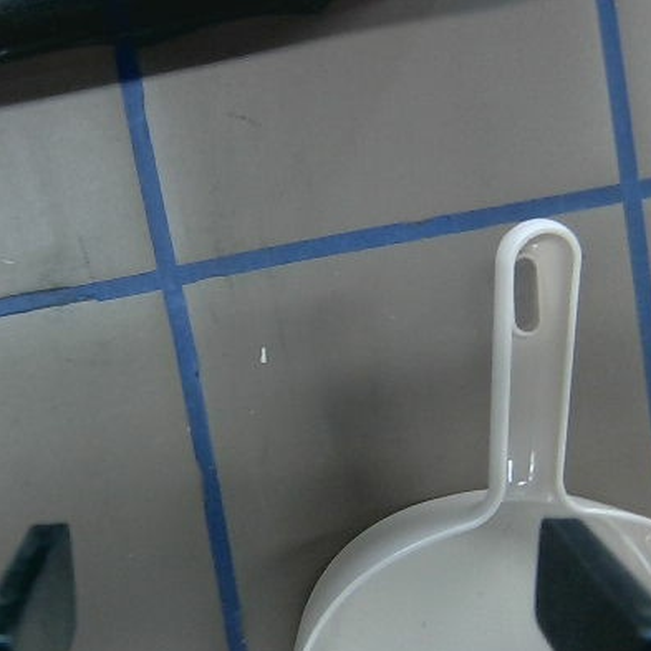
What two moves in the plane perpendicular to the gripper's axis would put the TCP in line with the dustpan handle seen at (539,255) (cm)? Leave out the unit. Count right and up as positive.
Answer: (13.1, 3.2)
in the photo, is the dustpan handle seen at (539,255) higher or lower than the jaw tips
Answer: higher
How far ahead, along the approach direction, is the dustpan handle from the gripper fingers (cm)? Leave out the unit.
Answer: 25.1
